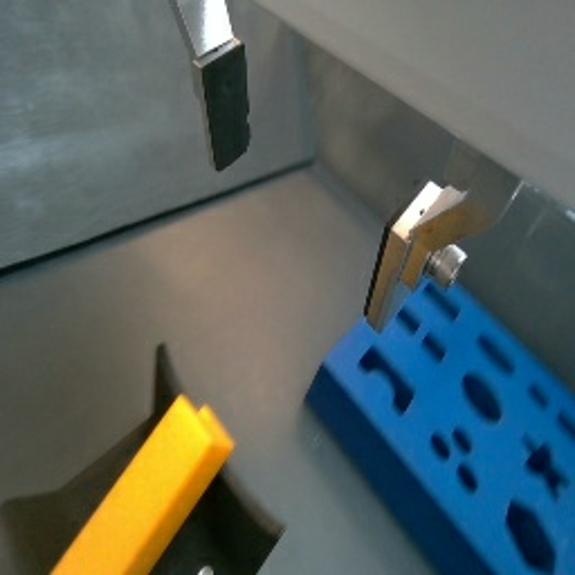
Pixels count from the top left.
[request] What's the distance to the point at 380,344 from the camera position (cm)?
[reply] 34.1
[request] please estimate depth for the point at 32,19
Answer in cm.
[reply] 33.3
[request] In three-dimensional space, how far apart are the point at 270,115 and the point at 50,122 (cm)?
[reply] 30.3
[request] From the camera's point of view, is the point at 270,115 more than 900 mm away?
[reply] no
